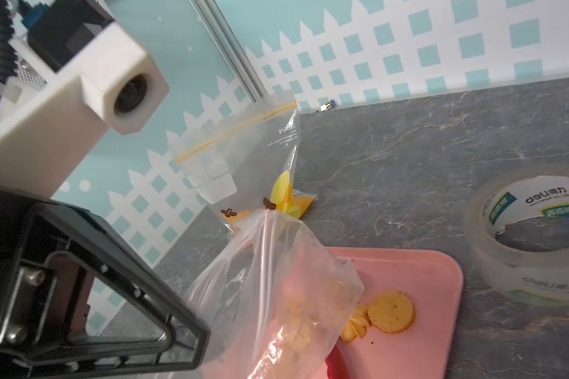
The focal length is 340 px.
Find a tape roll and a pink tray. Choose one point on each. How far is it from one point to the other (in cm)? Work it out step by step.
Tape roll: at (564, 277), depth ≈ 23.8 cm
Pink tray: at (398, 364), depth ≈ 29.8 cm
Gap in the image plane ≈ 11.9 cm
Depth gap = 29.8 - 23.8 = 6.0 cm
Straight-line distance = √(gap in the image plane² + depth gap²) = √(11.9² + 6.0²) = 13.3 cm
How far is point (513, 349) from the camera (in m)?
0.26
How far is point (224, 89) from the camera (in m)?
0.82
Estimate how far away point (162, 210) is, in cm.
78.8
